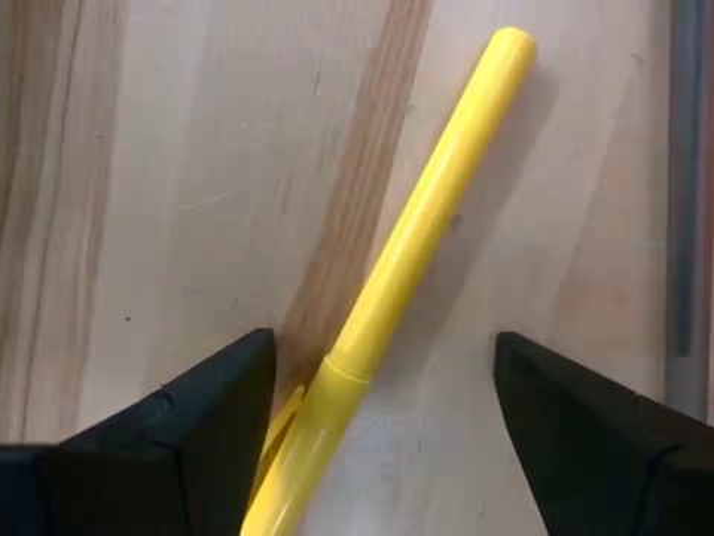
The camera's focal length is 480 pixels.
1. What planar move lines the claw up with the yellow pen at <390, 291>, no forward motion?
A: left: 0.2 cm, then down: 2.1 cm B: left: 0.2 cm, then up: 2.1 cm
B
